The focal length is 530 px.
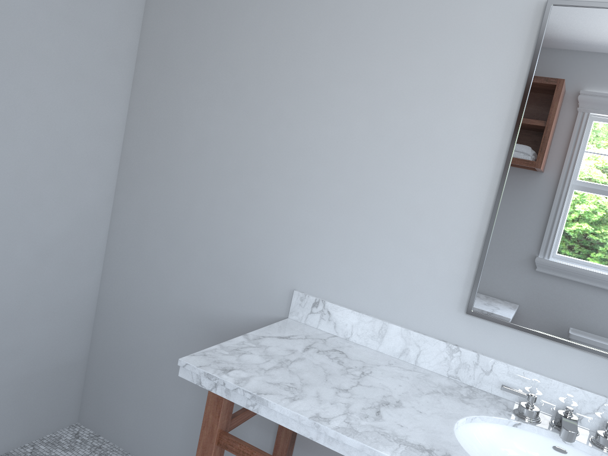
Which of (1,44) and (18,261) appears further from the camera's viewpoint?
(18,261)

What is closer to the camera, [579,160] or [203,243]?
[579,160]

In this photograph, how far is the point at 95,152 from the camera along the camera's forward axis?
2249 millimetres

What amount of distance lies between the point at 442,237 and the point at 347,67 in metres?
0.69

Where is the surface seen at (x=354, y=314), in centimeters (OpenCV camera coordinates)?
(18, 31, 186)

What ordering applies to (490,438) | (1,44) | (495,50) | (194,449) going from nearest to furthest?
(490,438), (495,50), (1,44), (194,449)

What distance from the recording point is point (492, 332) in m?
1.67

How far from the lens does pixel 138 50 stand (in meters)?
2.31

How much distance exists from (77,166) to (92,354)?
2.99 feet

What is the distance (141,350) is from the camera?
2.35 meters

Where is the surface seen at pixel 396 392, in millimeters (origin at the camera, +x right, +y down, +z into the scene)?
(266, 473, 1516)

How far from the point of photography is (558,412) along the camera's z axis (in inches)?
59.3

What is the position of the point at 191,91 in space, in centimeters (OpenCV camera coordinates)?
(-47, -57, 219)

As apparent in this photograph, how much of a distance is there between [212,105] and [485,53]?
1.06m

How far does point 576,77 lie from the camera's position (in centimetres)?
152

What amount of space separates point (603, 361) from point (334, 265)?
89 centimetres

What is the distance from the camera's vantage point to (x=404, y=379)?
1.63 m

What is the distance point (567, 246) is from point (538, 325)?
0.25m

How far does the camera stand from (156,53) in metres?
2.26

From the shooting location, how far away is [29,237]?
2.07m

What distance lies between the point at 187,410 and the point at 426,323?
1121 mm

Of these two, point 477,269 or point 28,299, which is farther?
point 28,299

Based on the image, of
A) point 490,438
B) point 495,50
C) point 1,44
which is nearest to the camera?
point 490,438
